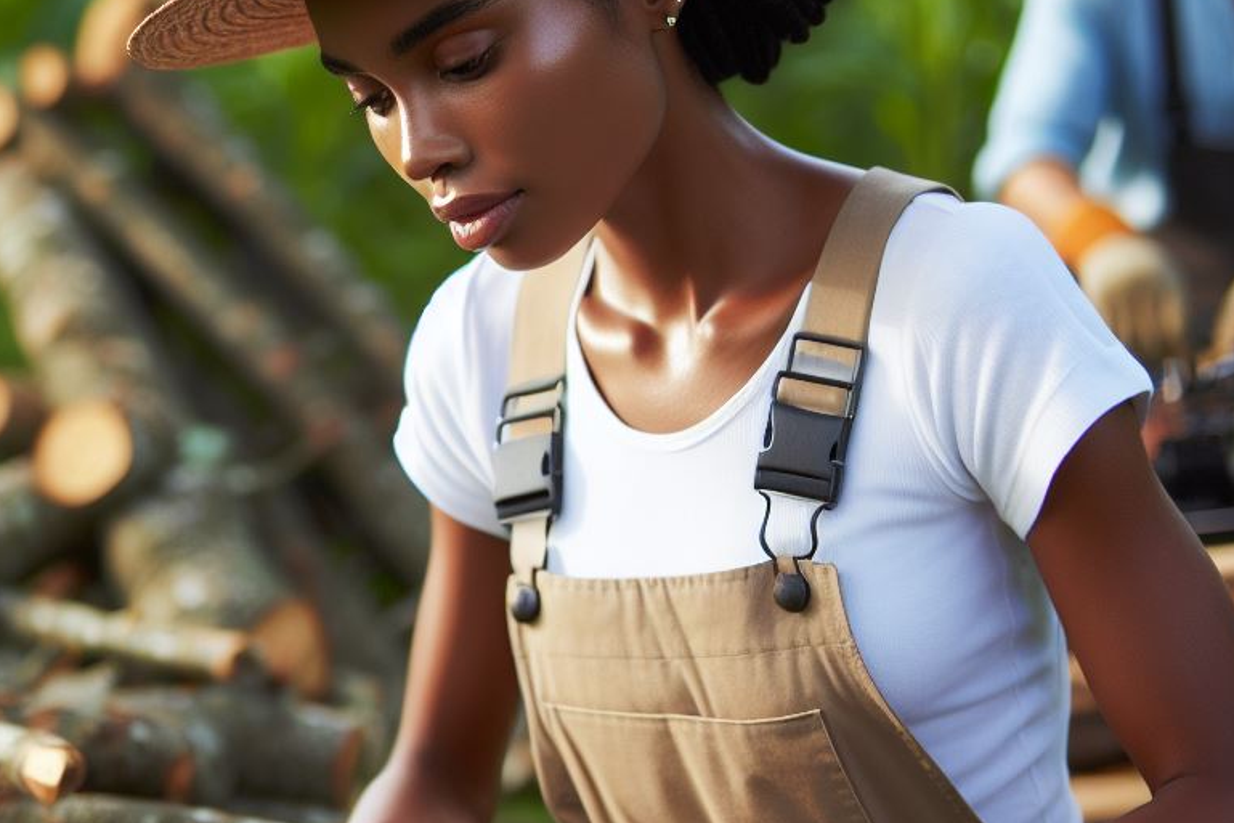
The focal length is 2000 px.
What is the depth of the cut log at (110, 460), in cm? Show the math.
Endpoints: (31, 453), (171, 453)
Physical size ≈ 33.3 cm
Apparent size = 171 - 31 = 140 px
Depth = focal length · physical size / apparent size = 2000 · 33.3 / 140 = 475.7 cm
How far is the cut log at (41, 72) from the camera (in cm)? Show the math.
Endpoints: (44, 43), (44, 109)
Physical size ≈ 20.0 cm
Apparent size = 109 - 43 = 66 px
Depth = focal length · physical size / apparent size = 2000 · 20.0 / 66 = 606.1 cm
